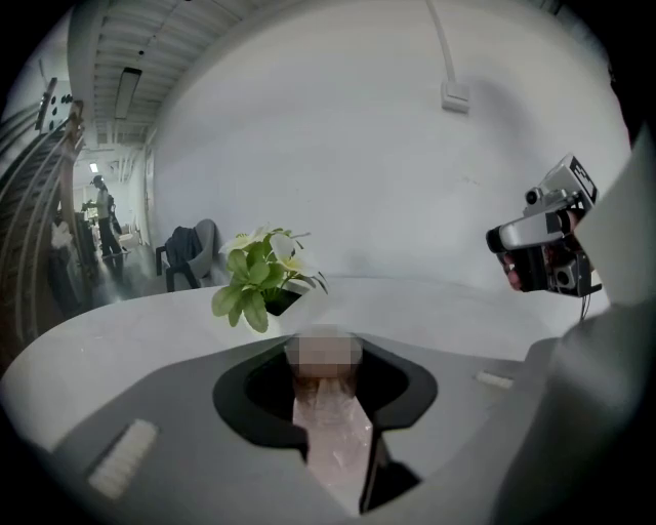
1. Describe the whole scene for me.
A wrist-style fisheye view looks over a white table, with a gripper at the bottom holding a clear pinkish object and a plant with white flowers just beyond it. A hand on the right holds a silver and black device. In the background there's a chair with dark clothing on it, stairs on the left and a person standing further back.
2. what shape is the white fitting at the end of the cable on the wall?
It's a small rectangular box.
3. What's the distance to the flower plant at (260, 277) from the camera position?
The distance between the lens and the flower plant at (260, 277) is 13.8cm.
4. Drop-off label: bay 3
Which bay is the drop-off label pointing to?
The drop-off label says bay 3.
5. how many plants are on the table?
Just one.
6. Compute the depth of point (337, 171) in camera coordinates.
Point (337, 171) appears at a camera distance of 48.9cm.
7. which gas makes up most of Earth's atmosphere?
Nitrogen
